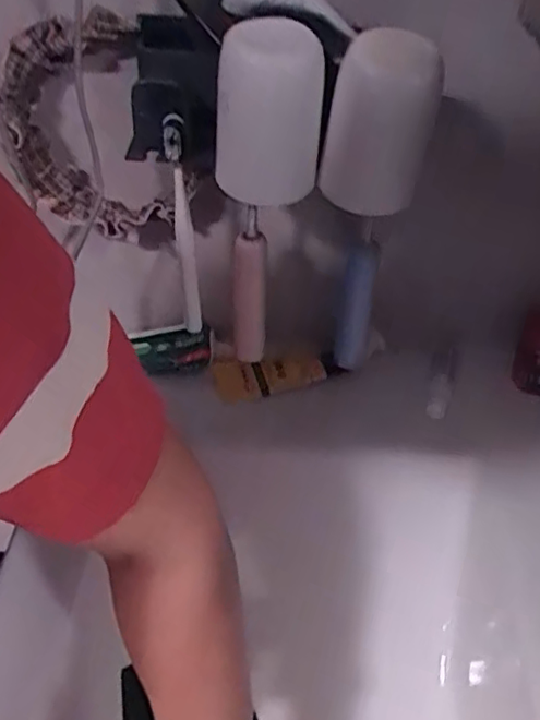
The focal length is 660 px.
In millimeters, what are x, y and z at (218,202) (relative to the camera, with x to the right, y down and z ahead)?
(-42, -130, 545)

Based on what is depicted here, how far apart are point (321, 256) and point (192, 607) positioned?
1.255ft

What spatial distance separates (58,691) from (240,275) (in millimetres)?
350

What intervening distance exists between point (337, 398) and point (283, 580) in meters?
0.177

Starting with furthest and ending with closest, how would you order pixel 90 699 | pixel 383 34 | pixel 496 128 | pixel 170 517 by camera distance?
pixel 496 128, pixel 90 699, pixel 383 34, pixel 170 517

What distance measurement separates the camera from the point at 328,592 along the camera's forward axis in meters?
0.596

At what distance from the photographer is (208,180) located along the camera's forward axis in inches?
20.10

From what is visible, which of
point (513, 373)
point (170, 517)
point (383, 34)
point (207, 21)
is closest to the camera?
point (170, 517)

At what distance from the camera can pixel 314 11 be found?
39.5 centimetres

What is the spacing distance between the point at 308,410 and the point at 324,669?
0.230m

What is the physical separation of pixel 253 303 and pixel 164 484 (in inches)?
11.15

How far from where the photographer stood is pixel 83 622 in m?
0.474

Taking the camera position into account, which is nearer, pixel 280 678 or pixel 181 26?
pixel 181 26

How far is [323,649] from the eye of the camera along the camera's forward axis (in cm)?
59.2

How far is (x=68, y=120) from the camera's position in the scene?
1.729 ft

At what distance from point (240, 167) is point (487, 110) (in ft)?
0.684

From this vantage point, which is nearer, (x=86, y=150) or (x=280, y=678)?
(x=86, y=150)

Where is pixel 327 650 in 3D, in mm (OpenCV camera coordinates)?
(52, 260, 590)

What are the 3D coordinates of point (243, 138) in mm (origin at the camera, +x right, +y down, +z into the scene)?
(-17, -143, 424)

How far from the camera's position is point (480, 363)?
69.5cm

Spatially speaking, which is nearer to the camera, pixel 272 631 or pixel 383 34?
pixel 383 34

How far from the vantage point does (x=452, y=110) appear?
1.829 feet

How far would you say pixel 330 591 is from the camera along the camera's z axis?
23.44 inches
